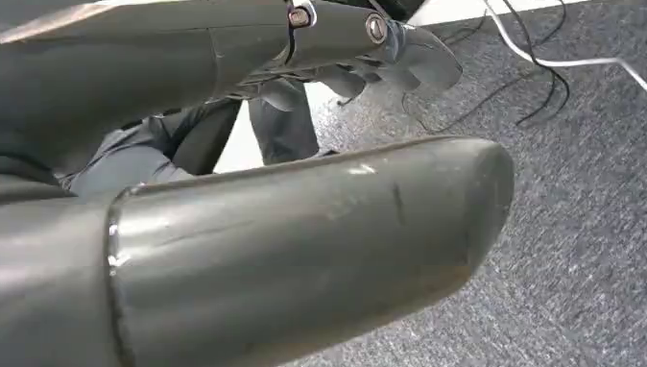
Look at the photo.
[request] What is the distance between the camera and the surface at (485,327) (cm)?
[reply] The depth is 61.3 centimetres.
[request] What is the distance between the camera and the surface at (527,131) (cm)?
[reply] The depth is 74.1 centimetres.
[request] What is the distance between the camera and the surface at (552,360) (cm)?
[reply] The depth is 52.3 centimetres.
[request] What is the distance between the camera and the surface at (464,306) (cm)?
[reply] The depth is 65.6 centimetres.
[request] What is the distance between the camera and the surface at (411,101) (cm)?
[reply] The depth is 106.2 centimetres.
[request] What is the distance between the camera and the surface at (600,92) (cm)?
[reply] The depth is 67.1 centimetres.
